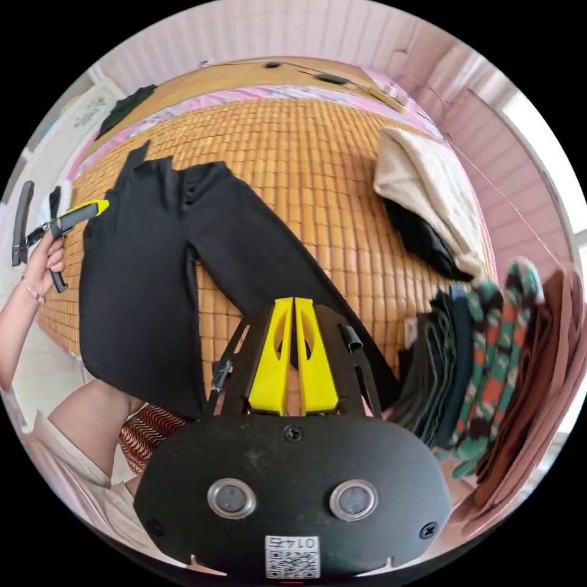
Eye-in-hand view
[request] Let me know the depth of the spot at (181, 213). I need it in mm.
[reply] 243 mm
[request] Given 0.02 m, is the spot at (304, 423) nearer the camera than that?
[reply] no
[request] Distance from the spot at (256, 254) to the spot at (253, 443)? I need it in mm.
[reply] 236 mm
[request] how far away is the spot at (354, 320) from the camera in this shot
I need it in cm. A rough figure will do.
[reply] 24 cm
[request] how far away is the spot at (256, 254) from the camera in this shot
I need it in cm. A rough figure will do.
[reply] 25 cm
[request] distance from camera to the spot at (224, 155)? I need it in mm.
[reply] 264 mm
